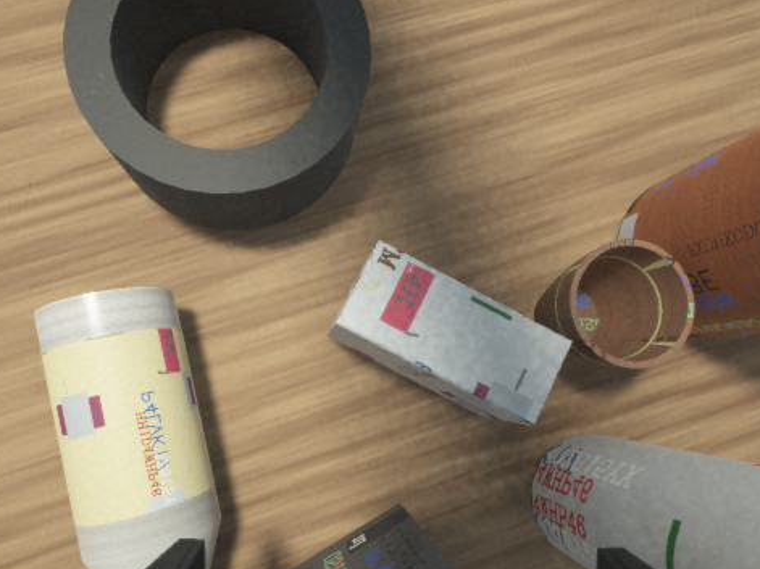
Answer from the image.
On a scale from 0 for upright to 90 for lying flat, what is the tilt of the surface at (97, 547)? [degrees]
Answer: Approximately 59°
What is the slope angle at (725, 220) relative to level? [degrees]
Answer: Approximately 90°
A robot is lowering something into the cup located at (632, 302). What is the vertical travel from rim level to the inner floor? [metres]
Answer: Approximately 0.05 m
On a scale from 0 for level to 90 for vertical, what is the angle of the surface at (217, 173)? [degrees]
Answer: Approximately 0°
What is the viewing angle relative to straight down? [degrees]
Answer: Approximately 13°
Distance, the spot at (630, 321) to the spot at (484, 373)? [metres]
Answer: Approximately 0.08 m
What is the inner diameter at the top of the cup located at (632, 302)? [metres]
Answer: Approximately 0.04 m
